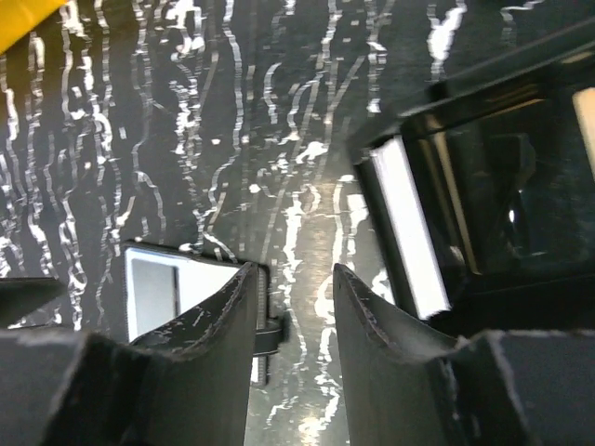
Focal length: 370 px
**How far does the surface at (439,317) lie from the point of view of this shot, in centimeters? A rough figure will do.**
approximately 18 centimeters

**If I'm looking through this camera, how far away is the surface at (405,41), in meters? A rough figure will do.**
approximately 0.21 meters

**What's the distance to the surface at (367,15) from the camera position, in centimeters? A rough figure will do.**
approximately 22 centimeters

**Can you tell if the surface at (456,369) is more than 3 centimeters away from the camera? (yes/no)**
yes

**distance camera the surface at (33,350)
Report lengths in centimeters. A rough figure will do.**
approximately 3 centimeters

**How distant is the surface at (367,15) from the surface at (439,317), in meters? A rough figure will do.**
approximately 0.18 meters

